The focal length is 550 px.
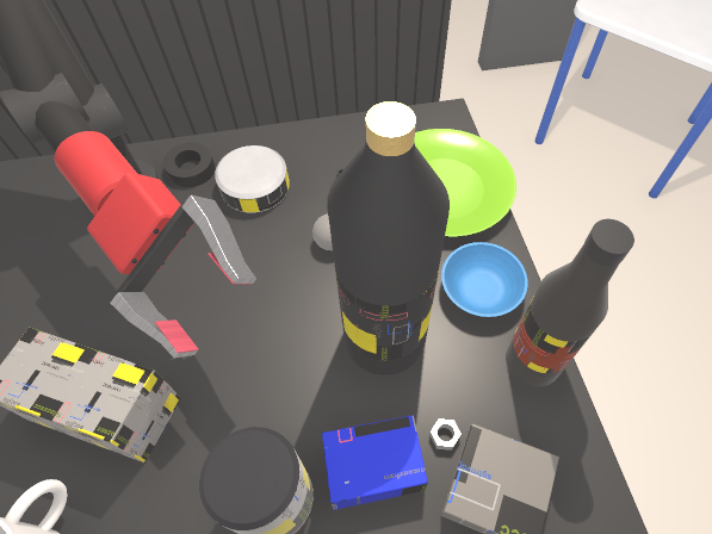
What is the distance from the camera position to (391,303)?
0.431 metres

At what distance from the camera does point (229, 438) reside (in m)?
0.431

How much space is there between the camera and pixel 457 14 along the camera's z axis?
204.2cm

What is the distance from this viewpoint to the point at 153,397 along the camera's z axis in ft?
1.672

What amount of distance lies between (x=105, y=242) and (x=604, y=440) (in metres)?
0.499

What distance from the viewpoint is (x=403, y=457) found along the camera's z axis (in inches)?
19.05

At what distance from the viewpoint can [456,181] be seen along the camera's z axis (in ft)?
2.276

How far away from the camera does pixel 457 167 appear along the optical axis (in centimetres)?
70.6

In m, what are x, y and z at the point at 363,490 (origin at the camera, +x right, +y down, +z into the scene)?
(0.007, 0.192, 0.471)

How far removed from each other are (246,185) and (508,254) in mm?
317

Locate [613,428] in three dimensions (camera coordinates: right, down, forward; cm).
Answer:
(59.7, 37.4, 121.7)

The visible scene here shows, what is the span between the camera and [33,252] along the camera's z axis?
2.175ft

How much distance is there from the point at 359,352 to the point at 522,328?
0.159 metres

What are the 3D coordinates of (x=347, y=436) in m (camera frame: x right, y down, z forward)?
(-0.006, 0.153, 0.496)

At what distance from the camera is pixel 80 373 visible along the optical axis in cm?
49.8

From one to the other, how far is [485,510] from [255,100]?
688 millimetres

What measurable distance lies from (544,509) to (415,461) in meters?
0.120

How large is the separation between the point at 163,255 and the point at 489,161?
0.417 metres
